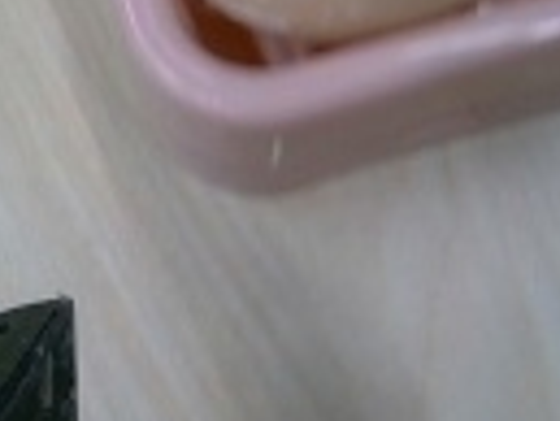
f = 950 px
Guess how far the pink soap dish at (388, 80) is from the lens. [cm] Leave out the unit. 13.1
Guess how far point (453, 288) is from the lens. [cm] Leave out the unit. 15.8
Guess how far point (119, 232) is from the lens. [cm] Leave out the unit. 15.9
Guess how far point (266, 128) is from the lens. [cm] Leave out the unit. 13.0
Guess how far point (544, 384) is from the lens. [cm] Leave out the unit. 15.4
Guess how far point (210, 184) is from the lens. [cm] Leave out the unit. 16.0
